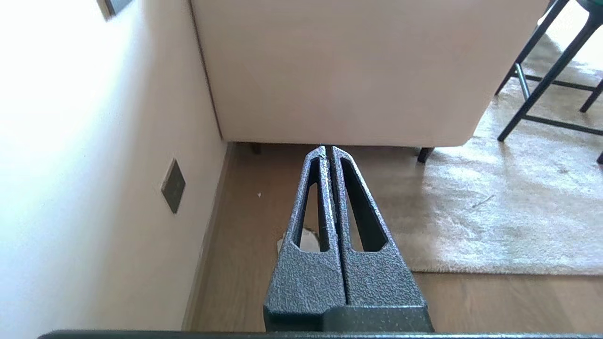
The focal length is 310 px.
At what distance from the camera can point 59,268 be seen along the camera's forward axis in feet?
1.13

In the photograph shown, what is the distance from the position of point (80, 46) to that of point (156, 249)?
369 mm

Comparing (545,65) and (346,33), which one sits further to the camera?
(545,65)

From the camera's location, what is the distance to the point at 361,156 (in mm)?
1212

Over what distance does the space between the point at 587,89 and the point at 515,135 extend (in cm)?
41.2

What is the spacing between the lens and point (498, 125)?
1361 millimetres

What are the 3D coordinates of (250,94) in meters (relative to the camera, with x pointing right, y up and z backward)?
(-0.141, 0.229, -0.902)

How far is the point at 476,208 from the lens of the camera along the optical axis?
41.80 inches

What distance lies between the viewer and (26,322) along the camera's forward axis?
1.001 feet

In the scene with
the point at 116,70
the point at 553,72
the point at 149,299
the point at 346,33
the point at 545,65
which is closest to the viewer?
the point at 116,70

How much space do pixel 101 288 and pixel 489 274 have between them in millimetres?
982

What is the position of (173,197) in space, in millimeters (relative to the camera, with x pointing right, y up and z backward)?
(-263, -50, -649)

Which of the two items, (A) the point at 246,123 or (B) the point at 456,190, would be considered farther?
(B) the point at 456,190

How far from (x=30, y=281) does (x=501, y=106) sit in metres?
1.74

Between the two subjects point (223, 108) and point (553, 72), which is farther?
point (553, 72)

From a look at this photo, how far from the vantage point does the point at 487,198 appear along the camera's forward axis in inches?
42.95

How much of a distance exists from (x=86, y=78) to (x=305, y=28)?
525 mm

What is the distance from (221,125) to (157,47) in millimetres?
436

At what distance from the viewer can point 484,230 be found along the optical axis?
3.298 feet

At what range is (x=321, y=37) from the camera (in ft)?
2.53

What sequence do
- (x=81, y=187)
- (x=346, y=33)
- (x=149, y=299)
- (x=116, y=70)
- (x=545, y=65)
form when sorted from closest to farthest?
(x=81, y=187), (x=116, y=70), (x=149, y=299), (x=346, y=33), (x=545, y=65)

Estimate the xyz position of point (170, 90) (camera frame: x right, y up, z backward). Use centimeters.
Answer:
(-26.0, 16.8, -62.6)

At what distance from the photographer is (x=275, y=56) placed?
2.660 feet
